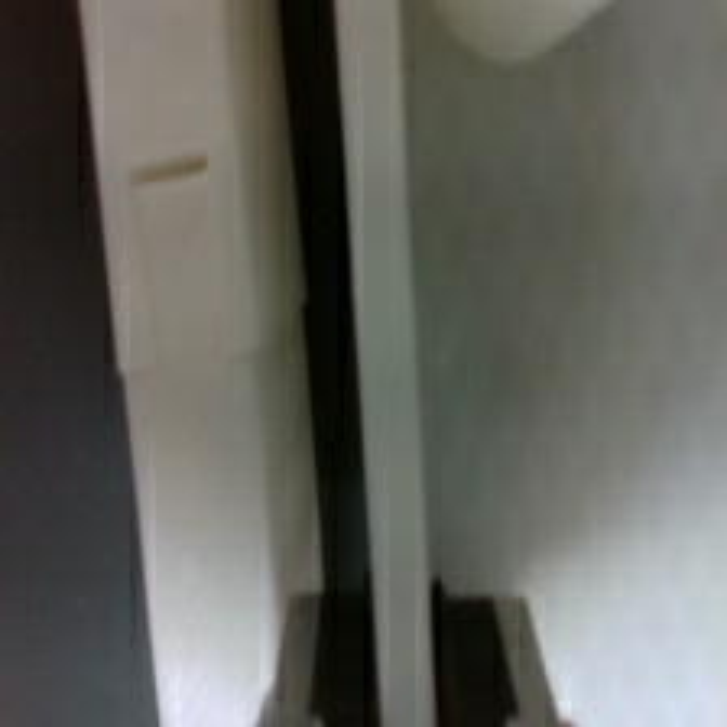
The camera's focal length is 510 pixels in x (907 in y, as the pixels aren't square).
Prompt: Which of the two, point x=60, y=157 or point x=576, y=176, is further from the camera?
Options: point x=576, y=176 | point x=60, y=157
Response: point x=60, y=157

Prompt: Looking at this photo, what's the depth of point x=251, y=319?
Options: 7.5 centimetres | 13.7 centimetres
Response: 7.5 centimetres

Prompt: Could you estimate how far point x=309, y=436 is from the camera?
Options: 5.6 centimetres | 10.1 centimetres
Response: 10.1 centimetres

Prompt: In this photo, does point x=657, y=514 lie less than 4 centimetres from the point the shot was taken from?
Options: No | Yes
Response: No

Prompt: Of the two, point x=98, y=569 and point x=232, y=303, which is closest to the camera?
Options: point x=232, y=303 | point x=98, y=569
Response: point x=232, y=303

